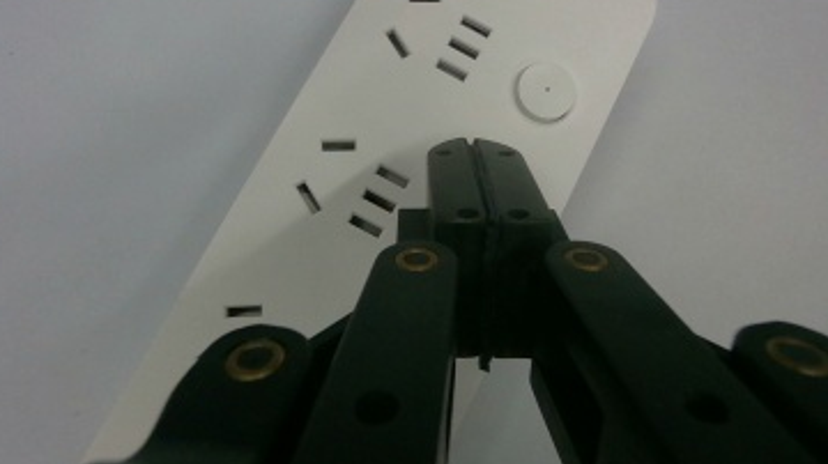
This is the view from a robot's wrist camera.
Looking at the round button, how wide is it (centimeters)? approximately 1.5 centimeters
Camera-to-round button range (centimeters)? approximately 12.1 centimeters
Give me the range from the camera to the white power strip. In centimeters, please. approximately 12.0 centimeters
